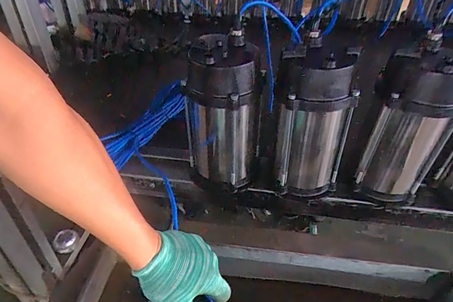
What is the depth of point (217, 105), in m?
0.501
